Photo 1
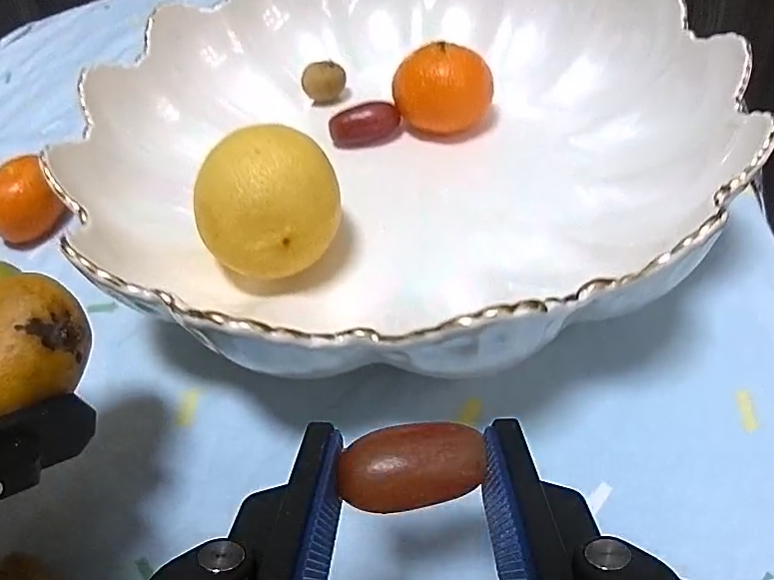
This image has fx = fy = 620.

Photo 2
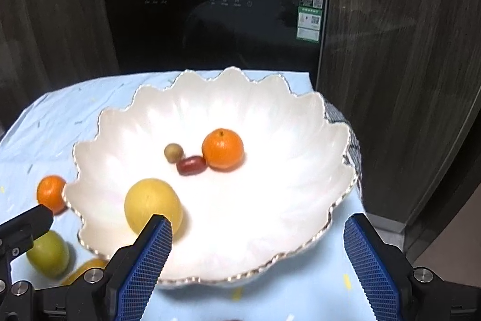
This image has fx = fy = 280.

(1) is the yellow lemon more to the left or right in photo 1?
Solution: left
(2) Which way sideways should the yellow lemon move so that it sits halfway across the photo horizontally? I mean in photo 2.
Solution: right
